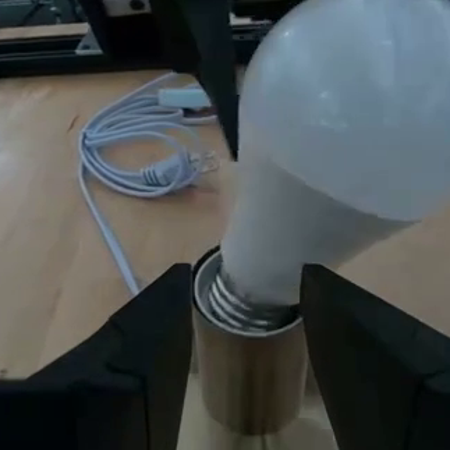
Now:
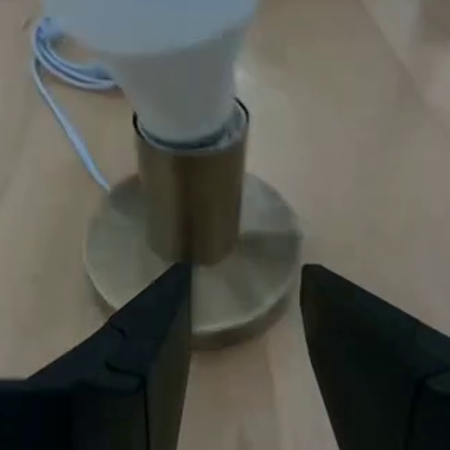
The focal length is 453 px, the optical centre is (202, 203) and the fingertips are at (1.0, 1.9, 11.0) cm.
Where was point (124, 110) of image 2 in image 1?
[170, 219]
